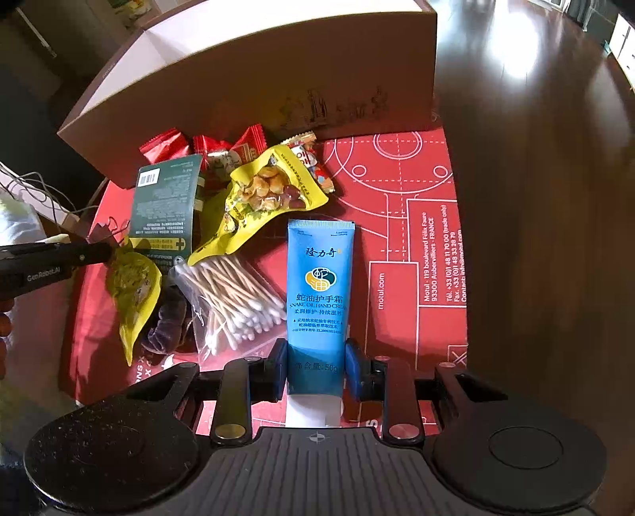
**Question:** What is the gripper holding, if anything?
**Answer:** A blue tube with a white cap

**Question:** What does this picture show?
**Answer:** A black gripper holds a blue and white tube above a red printed surface with snack packets, cotton swabs and other small items, in front of a brown box.

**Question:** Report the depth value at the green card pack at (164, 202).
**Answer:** Its depth is about 21.9 cm.

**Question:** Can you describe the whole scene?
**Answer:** A black two-jaw gripper reaches in from the bottom, with a blue tube between its jaws. Behind it, a red surface with white print holds yellow and red snack packets, a dark green card, a bag of cotton swabs and a dark scrunchie, with a brown box at the back. A dark, shiny wooden surface is on the right, and part of another black device and some fingers show at the left edge.

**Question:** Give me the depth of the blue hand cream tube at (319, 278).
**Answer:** It's about 15.0 cm away.

